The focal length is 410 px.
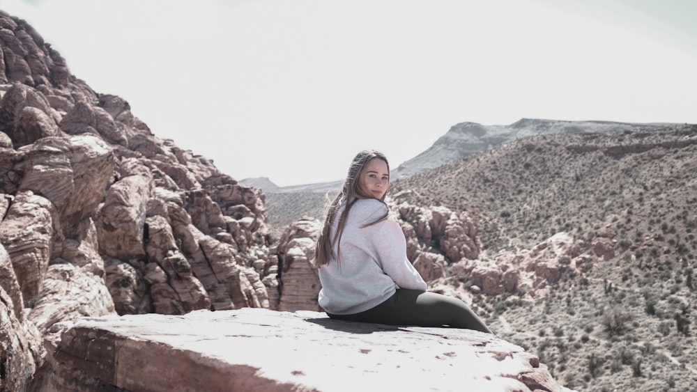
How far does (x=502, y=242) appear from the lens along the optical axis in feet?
142

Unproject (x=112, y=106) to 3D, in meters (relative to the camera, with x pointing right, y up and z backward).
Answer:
(-29.06, 11.08, -50.75)

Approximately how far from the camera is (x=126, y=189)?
18.5 meters

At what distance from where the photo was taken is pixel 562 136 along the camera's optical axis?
226 ft

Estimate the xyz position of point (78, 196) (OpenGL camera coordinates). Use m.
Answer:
(-8.31, -0.02, -12.68)

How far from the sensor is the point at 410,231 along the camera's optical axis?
41.5 m

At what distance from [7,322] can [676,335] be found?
90.6ft

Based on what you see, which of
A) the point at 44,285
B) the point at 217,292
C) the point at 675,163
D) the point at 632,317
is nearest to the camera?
the point at 44,285

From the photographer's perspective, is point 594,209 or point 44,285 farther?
point 594,209

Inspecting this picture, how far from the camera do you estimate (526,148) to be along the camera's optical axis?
67375mm

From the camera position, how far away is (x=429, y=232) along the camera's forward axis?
42656 millimetres

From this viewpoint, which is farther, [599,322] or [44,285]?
[599,322]

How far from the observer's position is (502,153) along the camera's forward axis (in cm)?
6656

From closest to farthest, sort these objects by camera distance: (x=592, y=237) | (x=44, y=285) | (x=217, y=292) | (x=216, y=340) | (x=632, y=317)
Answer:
(x=216, y=340) → (x=44, y=285) → (x=217, y=292) → (x=632, y=317) → (x=592, y=237)

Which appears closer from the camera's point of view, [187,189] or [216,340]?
[216,340]

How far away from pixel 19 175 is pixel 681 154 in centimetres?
5638

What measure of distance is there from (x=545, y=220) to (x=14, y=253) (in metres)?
45.9

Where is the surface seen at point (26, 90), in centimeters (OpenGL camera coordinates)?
(-1784, 582, -2280)

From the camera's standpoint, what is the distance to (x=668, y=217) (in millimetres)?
33688

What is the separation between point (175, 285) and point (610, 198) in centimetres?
4272

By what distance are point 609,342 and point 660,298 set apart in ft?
19.2

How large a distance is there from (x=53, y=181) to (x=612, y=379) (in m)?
25.0

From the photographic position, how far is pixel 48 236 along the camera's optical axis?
1037 centimetres
